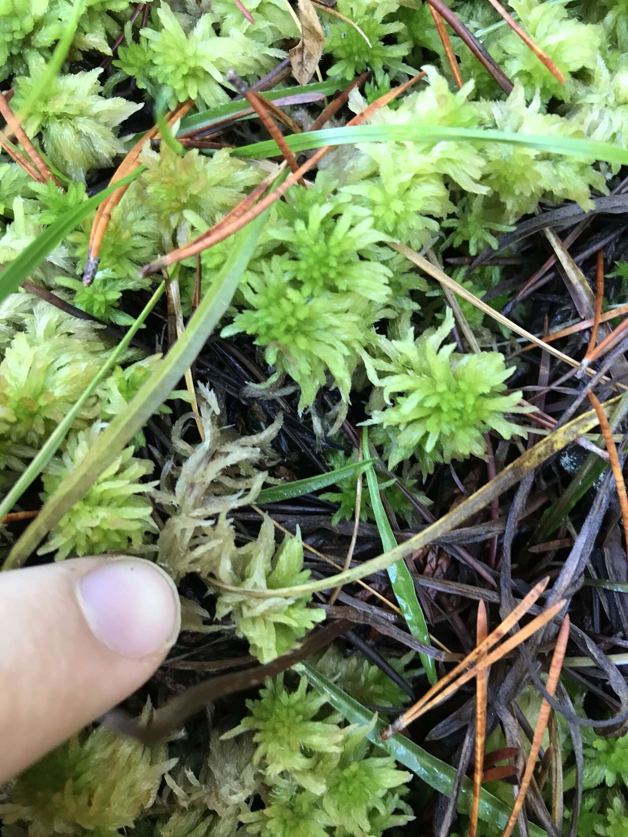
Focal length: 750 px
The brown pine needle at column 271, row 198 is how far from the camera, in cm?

That's 8.5 cm.

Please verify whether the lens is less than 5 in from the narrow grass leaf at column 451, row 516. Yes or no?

Yes.

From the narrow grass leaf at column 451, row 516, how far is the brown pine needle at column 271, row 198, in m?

Just about 0.045 m.

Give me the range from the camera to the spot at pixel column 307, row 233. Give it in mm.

Estimated at 92 mm.

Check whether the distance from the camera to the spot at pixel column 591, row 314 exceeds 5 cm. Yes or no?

Yes.

